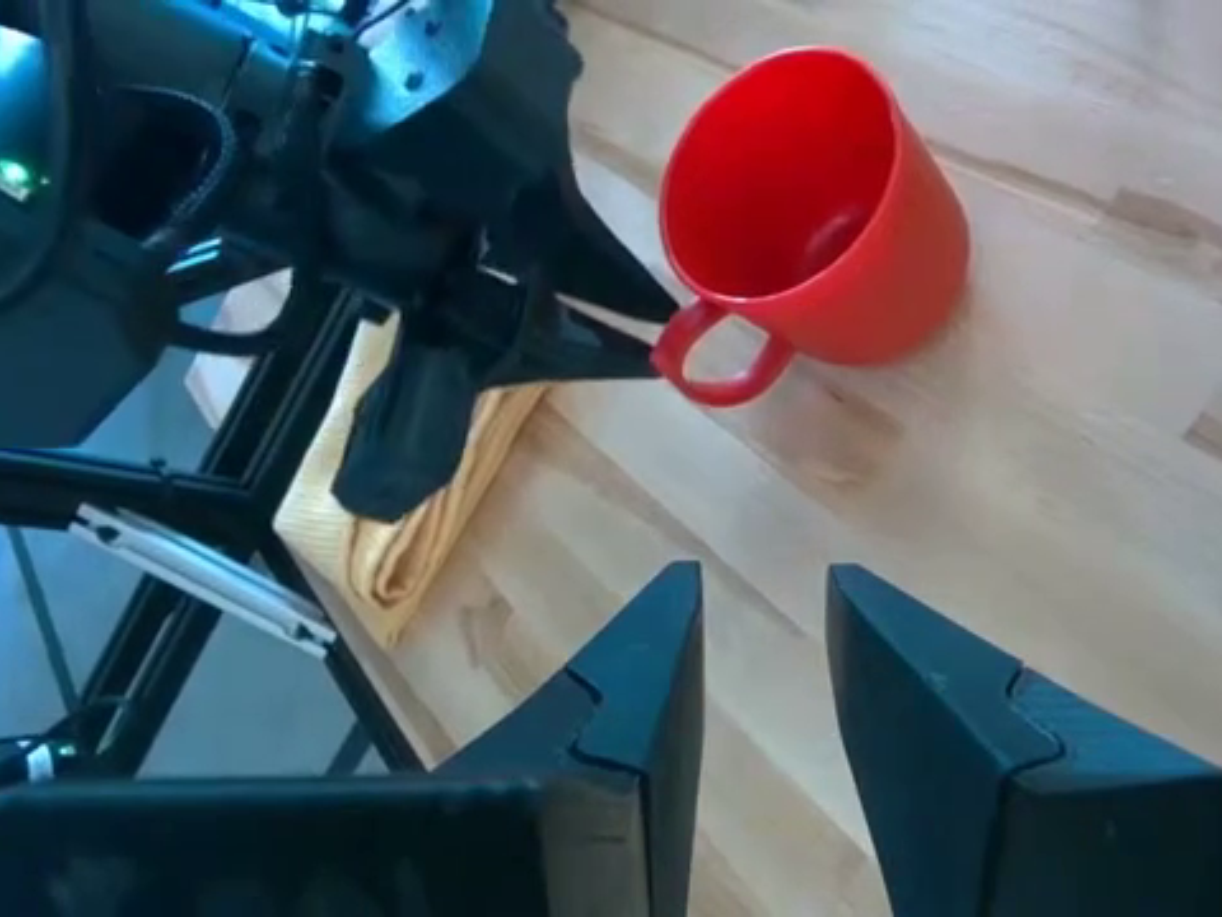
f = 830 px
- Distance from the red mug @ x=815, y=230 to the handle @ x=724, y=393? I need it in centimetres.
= 7.5
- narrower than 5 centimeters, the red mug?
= nope
